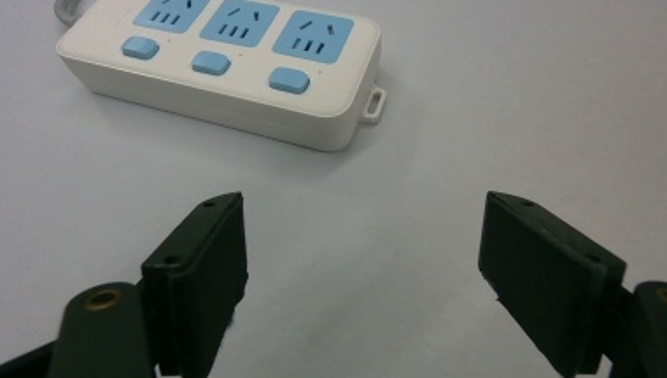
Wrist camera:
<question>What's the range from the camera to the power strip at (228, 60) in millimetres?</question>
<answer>186</answer>
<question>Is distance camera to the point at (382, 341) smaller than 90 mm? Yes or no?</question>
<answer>No.</answer>
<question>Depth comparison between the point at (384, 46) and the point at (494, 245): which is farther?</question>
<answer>point at (384, 46)</answer>
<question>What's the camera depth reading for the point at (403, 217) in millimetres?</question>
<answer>174</answer>
